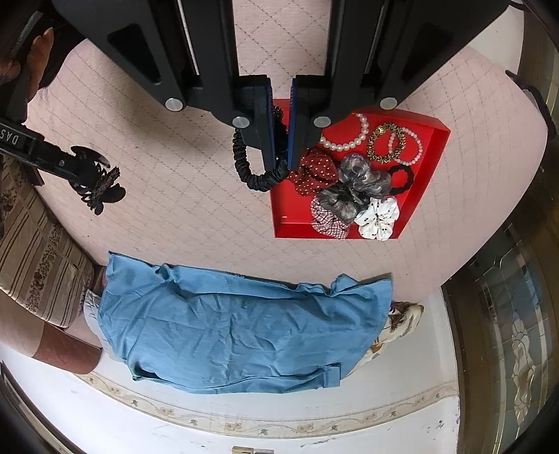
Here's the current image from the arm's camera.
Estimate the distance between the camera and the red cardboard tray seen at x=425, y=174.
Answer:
~25.8cm
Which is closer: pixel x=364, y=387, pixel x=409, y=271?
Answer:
Pixel x=409, y=271
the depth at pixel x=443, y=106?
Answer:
~19.6cm
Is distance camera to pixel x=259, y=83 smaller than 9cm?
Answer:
Yes
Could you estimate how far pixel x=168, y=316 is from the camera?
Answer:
~52.5cm
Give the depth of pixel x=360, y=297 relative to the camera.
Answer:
~59.3cm
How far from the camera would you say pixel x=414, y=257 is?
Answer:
~48.1cm
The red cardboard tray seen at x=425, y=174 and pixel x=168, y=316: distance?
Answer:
~70.4cm
